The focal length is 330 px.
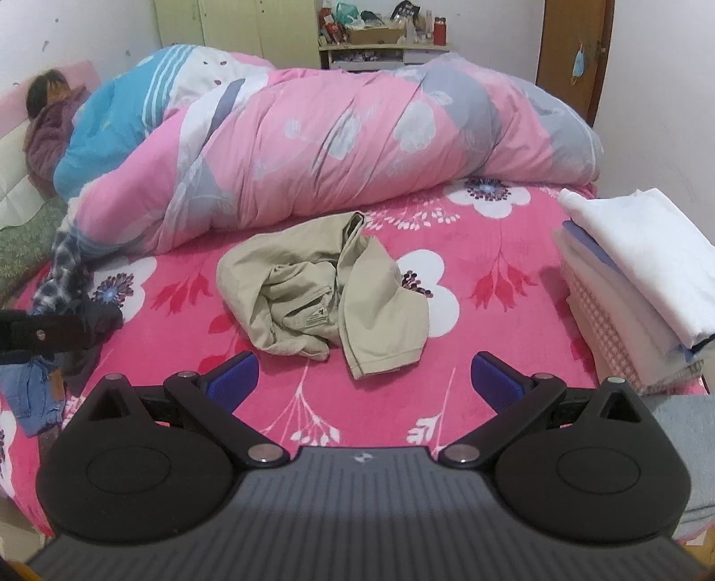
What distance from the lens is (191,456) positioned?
5.4 centimetres

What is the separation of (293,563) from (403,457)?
30 millimetres

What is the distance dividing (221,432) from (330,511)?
0.033 m

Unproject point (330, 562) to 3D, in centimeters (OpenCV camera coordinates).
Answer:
(-0.5, 3.7, 3.6)

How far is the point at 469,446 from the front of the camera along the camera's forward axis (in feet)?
0.201

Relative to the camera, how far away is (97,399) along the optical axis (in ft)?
0.225

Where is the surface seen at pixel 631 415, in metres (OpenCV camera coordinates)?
(0.074, 0.032, 0.066)

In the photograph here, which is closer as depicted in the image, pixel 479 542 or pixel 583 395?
pixel 479 542

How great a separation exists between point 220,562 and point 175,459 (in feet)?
0.086

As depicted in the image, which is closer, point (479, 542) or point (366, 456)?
point (479, 542)

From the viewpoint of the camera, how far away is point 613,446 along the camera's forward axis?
5.2 cm

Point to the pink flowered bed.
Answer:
[492, 340]

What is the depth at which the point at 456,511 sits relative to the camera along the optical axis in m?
0.045

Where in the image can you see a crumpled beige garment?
(322, 295)

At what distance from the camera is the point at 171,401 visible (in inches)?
3.12

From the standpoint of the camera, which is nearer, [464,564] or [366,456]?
[464,564]

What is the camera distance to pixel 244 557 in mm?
35

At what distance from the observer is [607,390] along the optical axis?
0.249ft
